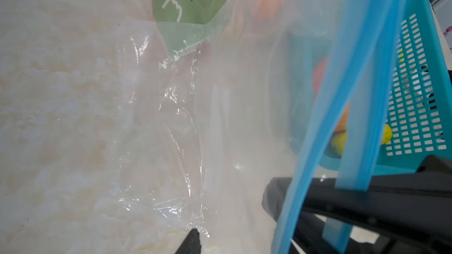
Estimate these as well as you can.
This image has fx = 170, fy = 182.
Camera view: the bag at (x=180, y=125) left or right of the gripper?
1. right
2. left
2
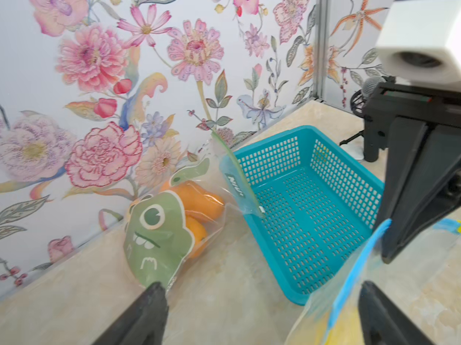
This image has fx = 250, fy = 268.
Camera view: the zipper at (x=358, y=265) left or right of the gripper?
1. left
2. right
2
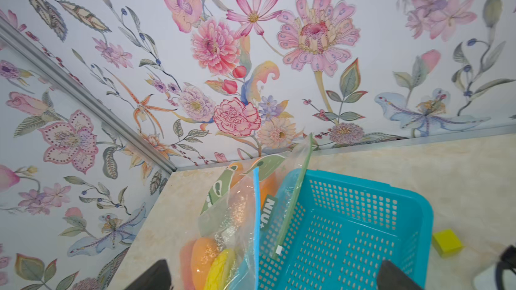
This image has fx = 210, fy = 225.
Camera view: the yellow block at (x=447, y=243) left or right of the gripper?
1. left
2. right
2
